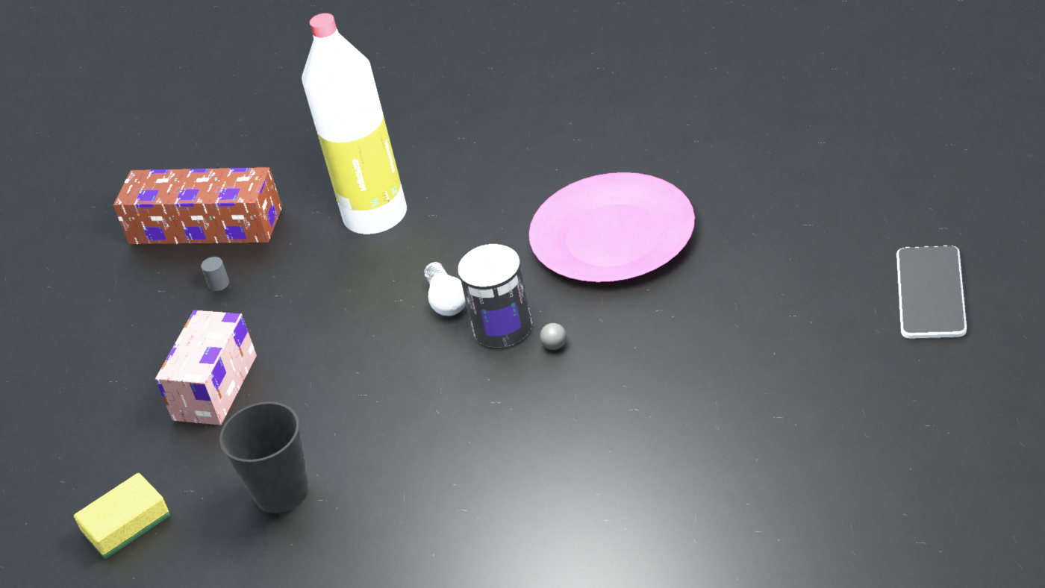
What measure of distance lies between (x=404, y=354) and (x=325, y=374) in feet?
0.330

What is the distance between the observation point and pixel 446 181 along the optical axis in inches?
95.05

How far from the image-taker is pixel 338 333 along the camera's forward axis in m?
2.221

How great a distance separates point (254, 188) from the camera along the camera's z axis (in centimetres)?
235.1

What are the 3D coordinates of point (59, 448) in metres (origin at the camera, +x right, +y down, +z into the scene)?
(-0.561, 0.188, 2.146)

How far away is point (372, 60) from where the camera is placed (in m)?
2.661

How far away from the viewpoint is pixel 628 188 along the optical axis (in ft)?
7.621

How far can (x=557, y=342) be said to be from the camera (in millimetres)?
2118

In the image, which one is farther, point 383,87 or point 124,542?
point 383,87

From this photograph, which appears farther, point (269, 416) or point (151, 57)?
point (151, 57)

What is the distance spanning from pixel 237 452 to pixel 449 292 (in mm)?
344

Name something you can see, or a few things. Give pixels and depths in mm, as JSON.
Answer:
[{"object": "box", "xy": [198, 206], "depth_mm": 2350}, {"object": "bulb", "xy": [444, 291], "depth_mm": 2180}]

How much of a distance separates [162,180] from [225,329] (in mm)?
342

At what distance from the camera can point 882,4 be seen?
2561 millimetres

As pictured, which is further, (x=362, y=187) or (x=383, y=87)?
(x=383, y=87)

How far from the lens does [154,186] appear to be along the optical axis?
2389 millimetres

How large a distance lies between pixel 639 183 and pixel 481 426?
444 mm

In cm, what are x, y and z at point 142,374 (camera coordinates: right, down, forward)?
(-47.7, 10.1, 222.2)
